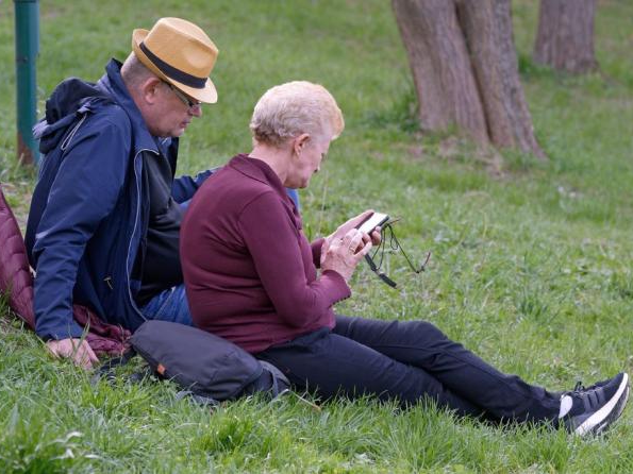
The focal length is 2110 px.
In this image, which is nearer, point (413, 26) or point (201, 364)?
point (201, 364)

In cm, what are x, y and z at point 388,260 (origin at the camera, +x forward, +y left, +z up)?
(1274, -44, -14)

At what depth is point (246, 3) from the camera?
3440 cm

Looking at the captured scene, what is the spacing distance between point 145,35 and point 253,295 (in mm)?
1537

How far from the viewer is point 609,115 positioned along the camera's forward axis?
29.5m

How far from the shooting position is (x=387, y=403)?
25.7 feet

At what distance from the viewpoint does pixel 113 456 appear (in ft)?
20.5

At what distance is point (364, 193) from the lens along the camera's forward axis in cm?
1647

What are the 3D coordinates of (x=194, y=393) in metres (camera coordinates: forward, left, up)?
(7.39, 0.43, -0.55)

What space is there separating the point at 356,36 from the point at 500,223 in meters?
18.2

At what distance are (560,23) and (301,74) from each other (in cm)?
918

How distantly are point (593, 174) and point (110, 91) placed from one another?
1421 cm

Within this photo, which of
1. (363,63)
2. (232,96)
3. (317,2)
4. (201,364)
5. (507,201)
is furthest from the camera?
(317,2)

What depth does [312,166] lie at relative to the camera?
25.9ft

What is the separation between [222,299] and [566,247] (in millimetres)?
7391

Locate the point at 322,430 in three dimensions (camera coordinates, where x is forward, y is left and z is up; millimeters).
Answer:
(7270, -22, -668)

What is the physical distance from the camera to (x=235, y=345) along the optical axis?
7.53 metres

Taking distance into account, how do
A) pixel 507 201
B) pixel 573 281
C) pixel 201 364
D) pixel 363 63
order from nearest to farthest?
pixel 201 364 < pixel 573 281 < pixel 507 201 < pixel 363 63

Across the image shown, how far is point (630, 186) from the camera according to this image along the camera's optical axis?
71.2ft

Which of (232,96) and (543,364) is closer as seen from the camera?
(543,364)

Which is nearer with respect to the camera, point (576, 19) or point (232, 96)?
point (232, 96)

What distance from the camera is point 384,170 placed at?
19.4 meters

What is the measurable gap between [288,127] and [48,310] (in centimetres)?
110
